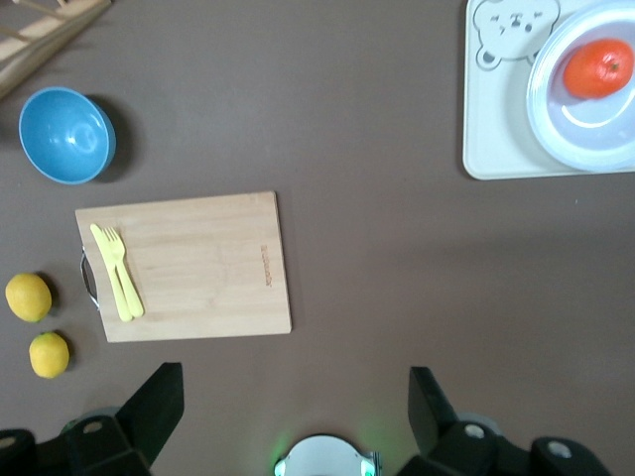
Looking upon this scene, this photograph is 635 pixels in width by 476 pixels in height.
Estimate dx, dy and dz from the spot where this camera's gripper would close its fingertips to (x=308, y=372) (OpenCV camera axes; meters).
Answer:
(-0.012, 0.168, 0.515)

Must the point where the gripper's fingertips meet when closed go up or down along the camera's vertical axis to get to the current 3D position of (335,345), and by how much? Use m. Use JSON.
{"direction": "down", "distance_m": 0.116}

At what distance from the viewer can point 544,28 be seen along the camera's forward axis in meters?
0.530

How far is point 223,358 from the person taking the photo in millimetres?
683

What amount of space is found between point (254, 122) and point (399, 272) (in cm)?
32.7

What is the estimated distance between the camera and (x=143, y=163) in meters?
0.608

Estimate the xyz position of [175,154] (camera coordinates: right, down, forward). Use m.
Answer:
(-0.228, -0.138, 0.601)

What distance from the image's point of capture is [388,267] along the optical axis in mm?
625

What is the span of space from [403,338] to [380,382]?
0.304 feet

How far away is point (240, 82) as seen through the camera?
1.869 ft

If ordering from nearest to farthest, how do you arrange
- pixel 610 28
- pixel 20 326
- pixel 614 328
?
1. pixel 610 28
2. pixel 614 328
3. pixel 20 326

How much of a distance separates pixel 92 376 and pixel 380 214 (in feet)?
1.984

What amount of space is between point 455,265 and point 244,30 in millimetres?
479

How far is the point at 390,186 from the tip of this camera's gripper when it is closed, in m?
0.470

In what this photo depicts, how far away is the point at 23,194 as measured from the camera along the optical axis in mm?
633

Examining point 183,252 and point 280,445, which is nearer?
point 183,252

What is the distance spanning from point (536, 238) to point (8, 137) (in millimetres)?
853

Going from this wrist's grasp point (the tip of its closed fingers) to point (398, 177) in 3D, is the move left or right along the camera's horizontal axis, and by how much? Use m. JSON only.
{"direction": "right", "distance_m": 0.129}

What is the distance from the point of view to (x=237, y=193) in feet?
1.999

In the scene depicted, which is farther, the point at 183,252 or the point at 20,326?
the point at 20,326

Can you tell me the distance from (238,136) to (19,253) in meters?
0.440

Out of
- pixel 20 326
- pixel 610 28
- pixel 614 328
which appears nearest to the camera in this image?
pixel 610 28

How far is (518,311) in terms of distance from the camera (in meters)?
0.628

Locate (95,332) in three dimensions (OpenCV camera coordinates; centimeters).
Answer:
(-40.5, 16.3, 68.7)

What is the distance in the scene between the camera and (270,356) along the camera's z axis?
676 millimetres

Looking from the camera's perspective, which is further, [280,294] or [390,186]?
[280,294]

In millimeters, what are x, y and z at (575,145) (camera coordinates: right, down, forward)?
(376, -143, 561)
